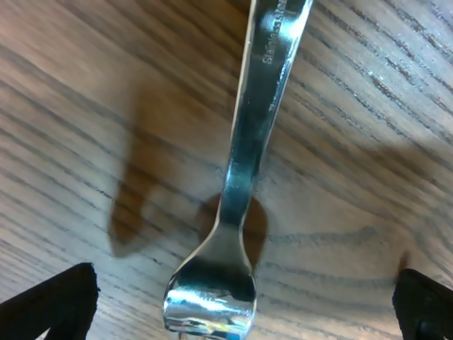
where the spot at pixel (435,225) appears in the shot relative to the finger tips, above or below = above
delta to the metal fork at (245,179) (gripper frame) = 0 centimetres to the right, 3 centimetres up and 0 centimetres forward
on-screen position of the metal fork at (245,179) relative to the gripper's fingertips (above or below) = above
